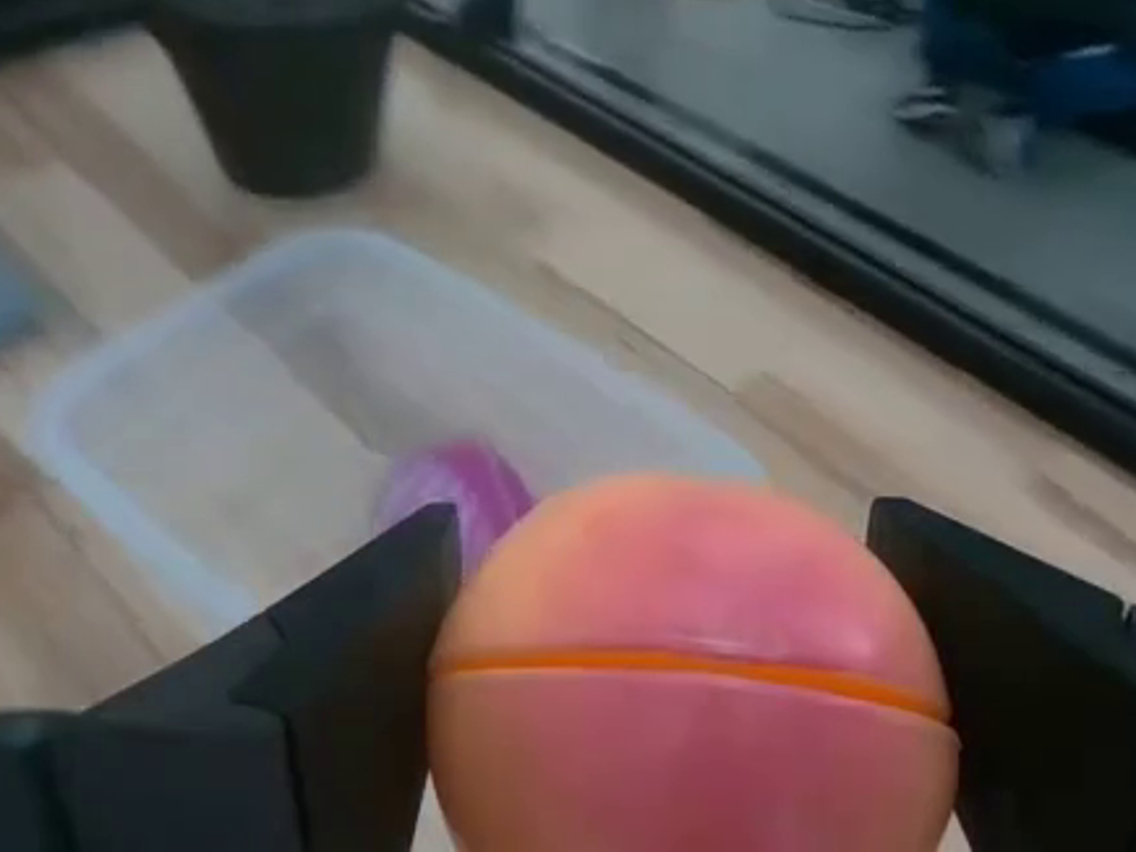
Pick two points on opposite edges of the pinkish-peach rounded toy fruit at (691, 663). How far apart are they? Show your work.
True size ≈ 4.8 cm
Opposite edges: (434, 663), (936, 663)
Apparent size = 936 - 434 = 502 px
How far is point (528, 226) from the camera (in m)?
0.432
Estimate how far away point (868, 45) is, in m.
2.775
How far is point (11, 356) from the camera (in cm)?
33.4
